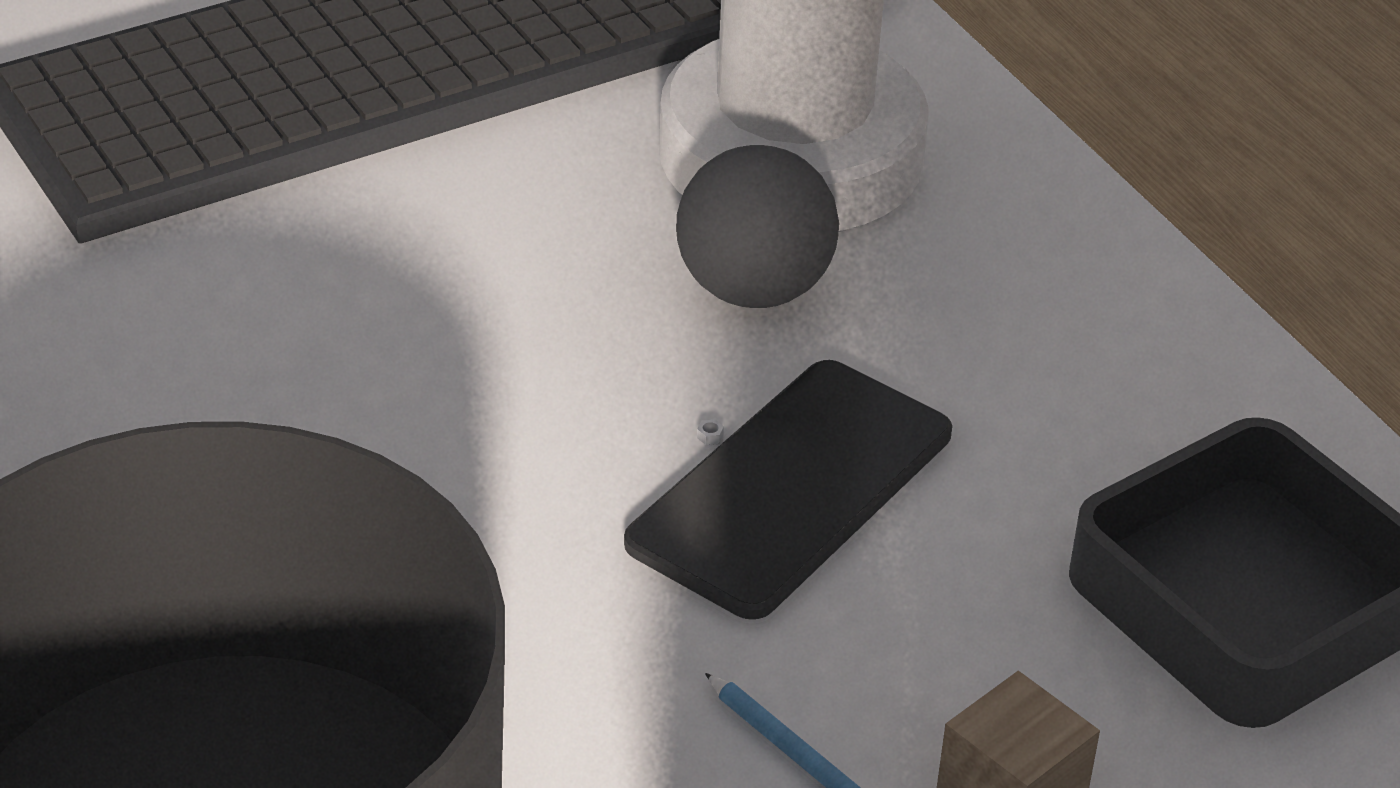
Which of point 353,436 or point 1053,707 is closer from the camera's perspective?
point 1053,707

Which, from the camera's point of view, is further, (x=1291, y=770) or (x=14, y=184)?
(x=14, y=184)

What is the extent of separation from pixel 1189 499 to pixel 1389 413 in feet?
4.218

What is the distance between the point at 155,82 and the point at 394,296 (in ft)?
0.579

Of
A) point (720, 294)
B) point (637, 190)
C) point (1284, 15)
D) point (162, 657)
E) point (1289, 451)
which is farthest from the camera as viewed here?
point (1284, 15)

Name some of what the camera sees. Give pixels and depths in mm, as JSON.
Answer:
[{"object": "ball", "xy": [757, 226], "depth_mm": 1165}, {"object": "tray", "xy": [1246, 569], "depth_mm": 1098}]

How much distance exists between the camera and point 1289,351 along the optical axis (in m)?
1.204

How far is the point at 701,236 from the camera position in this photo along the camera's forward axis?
1175 millimetres

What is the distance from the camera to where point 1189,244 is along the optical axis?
125.7 centimetres

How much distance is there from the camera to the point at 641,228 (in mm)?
1252

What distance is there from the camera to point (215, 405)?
3.784 ft

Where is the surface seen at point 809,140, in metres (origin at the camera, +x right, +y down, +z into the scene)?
(0.048, -0.112, 1.244)

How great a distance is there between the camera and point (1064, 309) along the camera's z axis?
122.0 cm

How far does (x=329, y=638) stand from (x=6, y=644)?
116 millimetres

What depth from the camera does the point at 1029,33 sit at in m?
2.759

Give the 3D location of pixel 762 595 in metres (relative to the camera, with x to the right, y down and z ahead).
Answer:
(0.024, 0.076, 1.071)

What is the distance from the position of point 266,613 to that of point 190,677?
38 millimetres

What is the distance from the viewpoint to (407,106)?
1.290 metres
